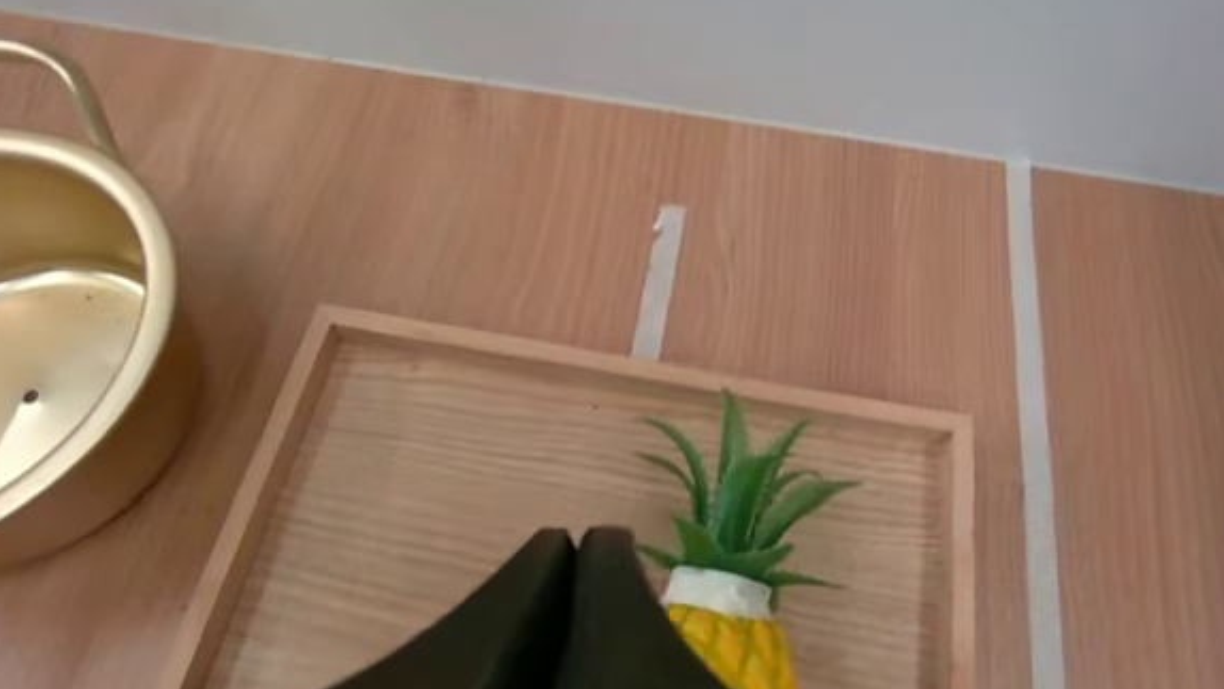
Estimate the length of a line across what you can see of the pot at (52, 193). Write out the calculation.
Actual size: about 16.1 cm
Edges: (92, 90), (92, 530)
Size in pixels = 530 - 90 = 440 px
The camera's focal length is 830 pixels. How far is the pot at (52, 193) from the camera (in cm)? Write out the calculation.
Distance from the camera = focal length * actual size / size in pixels = 830 * 16.1 / 440 = 30.4 cm
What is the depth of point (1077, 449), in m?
0.34
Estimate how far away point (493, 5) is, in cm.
36.8
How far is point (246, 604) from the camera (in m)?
0.29
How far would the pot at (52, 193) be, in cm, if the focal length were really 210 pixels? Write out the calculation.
Distance from the camera = focal length * actual size / size in pixels = 210 * 16.1 / 440 = 7.7 cm
